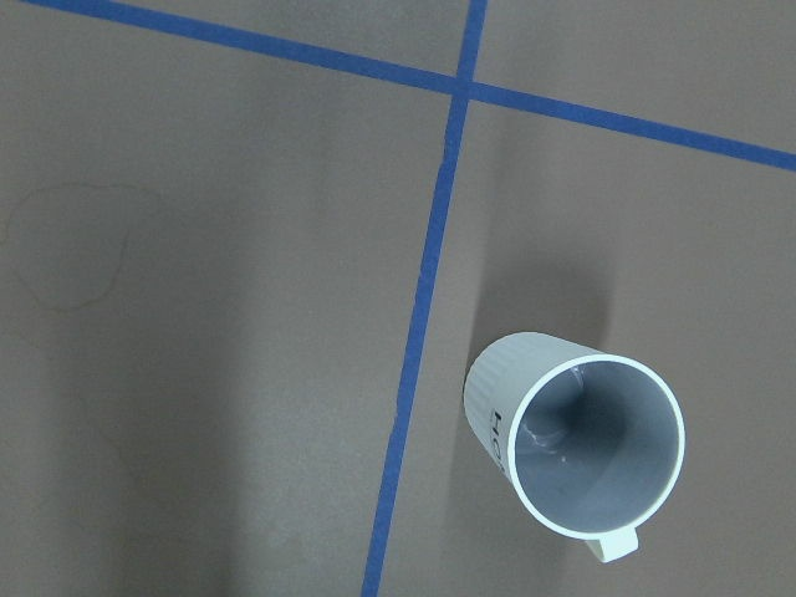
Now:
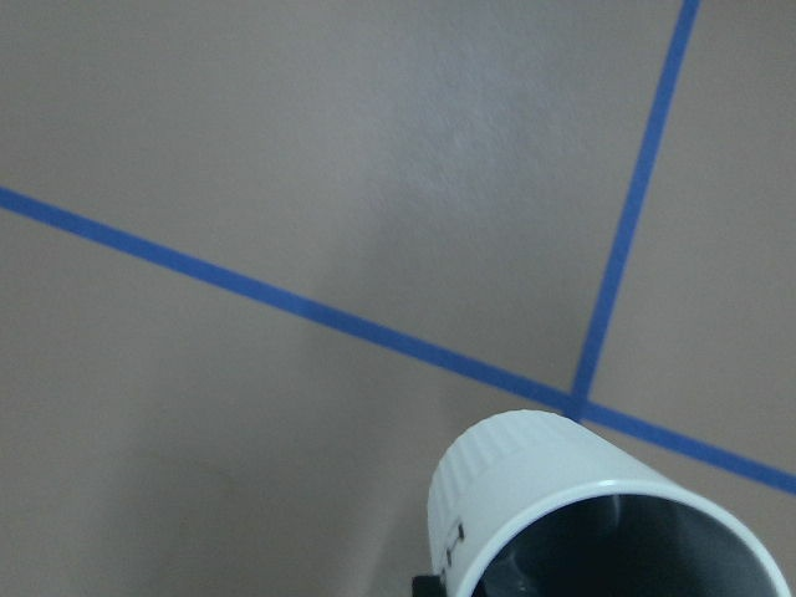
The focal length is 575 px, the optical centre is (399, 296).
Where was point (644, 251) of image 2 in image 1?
out of view
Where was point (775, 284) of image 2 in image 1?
out of view
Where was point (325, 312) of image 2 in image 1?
[213, 30]
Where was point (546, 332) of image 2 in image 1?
[427, 23]
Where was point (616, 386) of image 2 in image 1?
[496, 66]
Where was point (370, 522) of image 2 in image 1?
[292, 216]
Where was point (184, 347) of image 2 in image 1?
[86, 82]
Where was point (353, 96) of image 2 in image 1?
out of view
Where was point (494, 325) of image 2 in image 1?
[377, 22]
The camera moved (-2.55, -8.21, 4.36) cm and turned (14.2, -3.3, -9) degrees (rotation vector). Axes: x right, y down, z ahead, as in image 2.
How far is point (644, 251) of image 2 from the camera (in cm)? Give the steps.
Match in image 1: out of view, so can't triangulate
Depth ≈ 31.0 cm
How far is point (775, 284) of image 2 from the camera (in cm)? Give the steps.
Match in image 1: out of view, so can't triangulate
Depth ≈ 31.3 cm
